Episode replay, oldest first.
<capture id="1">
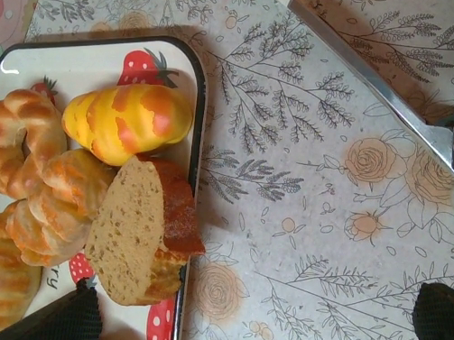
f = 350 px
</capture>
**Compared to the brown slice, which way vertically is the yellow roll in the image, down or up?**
up

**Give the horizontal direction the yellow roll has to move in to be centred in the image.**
right

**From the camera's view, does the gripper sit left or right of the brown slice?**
right

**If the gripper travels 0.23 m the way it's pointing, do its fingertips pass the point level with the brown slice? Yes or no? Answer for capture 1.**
yes

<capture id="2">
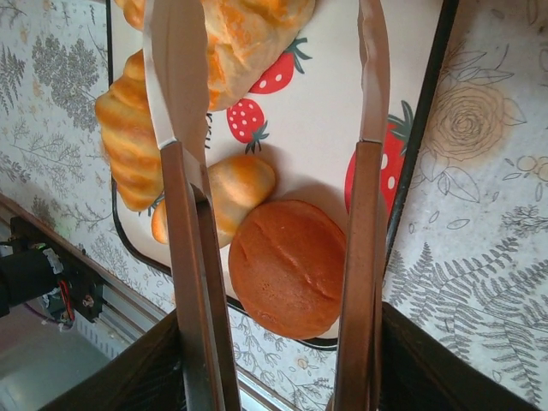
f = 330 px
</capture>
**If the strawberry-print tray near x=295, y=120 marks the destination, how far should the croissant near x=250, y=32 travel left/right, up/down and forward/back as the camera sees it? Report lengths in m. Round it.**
0.03 m right / 0.04 m down / 0.04 m forward

